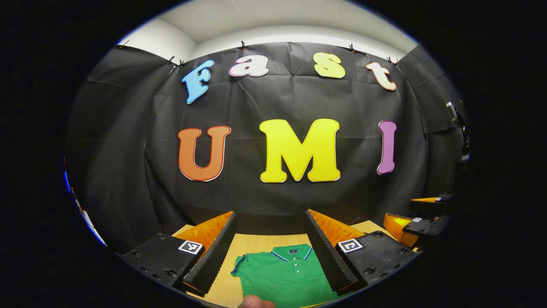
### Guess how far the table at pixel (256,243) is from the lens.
From the viewpoint of this photo, the table at pixel (256,243) is 51.2 centimetres away.

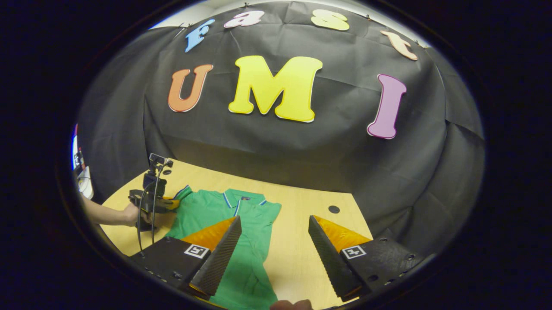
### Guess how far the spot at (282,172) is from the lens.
From the viewpoint of this photo, the spot at (282,172) is 60.5 centimetres away.

